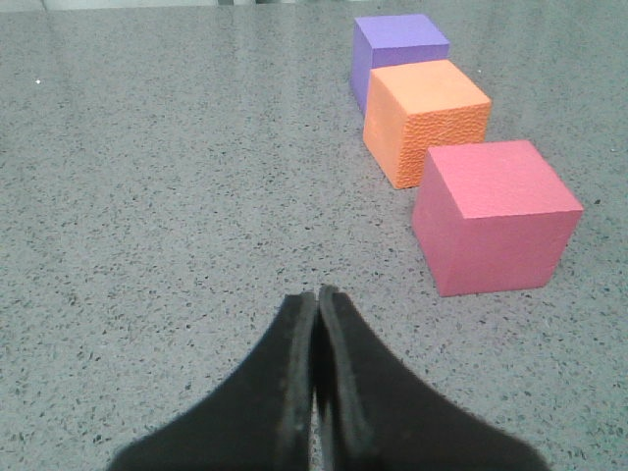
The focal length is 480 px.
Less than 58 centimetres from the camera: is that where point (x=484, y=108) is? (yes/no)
yes
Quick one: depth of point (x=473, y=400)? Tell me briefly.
The depth is 22.1 centimetres.
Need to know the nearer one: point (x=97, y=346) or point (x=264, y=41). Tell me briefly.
I'd say point (x=97, y=346).
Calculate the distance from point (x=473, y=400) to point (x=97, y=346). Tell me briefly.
I get 18.1 centimetres.
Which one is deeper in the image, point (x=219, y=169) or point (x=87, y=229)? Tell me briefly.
My answer is point (x=219, y=169).
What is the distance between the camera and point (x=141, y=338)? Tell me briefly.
About 24.2 centimetres.
